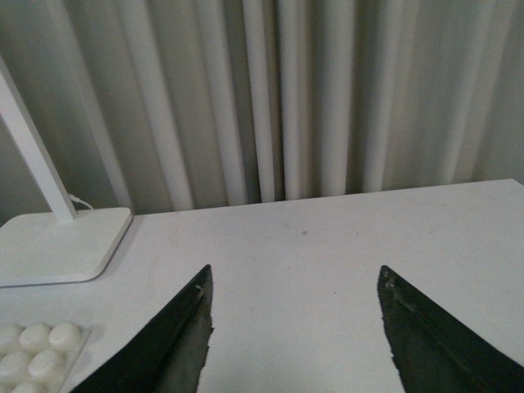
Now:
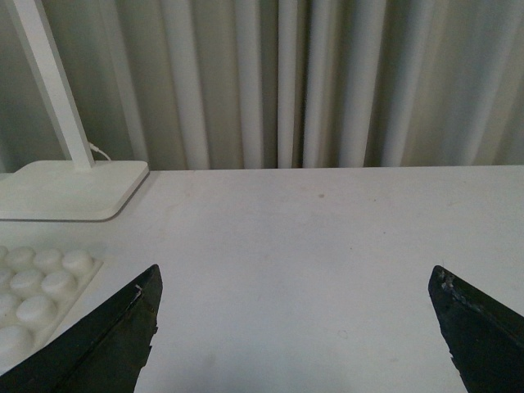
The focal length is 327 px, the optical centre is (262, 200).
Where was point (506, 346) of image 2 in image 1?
on the gripper
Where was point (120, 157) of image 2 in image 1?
[102, 204]
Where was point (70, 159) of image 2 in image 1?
[51, 211]
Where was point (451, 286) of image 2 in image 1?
on the gripper
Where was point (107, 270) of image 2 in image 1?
[96, 340]
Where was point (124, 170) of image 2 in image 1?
[107, 220]
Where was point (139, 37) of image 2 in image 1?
[111, 86]
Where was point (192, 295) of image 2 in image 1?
hidden
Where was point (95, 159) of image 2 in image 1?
[77, 209]
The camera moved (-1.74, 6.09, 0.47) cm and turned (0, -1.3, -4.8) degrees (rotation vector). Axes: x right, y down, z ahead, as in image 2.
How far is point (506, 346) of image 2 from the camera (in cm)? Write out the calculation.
In image 1: it moves with the camera, so can't triangulate
Depth ≈ 7.0 cm
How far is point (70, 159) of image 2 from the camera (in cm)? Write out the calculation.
In image 1: (51, 211)
Lens distortion: small
Without the rotation = (51, 211) rotated by (0, 1.3, 4.8) degrees = (61, 194)
Parallax in y = 194 - 159 = 35 px
Pixels from centre = 194 - 200 = -6 px
Depth = (focal length × move down - pixels from centre × move ahead) / parallax = (327 × 6.09 - (-6) × 0.47) / 35 = (1991.43 - (-2.82)) / 35 = 1994.25 / 35 = 57.0 cm
